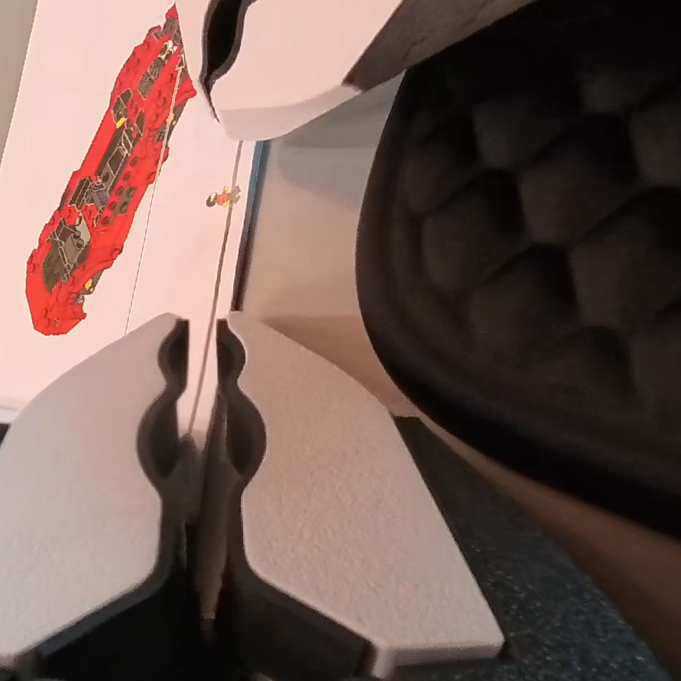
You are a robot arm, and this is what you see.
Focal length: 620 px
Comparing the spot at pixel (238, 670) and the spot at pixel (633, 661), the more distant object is the spot at pixel (238, 670).
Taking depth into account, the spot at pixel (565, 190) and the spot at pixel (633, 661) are 67 millimeters apart.
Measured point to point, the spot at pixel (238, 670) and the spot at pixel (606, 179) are 112 millimeters apart.
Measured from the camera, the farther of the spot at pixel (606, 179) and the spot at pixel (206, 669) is the spot at pixel (206, 669).
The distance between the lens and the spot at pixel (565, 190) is 106 millimeters.
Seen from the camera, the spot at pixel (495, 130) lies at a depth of 114 millimeters.
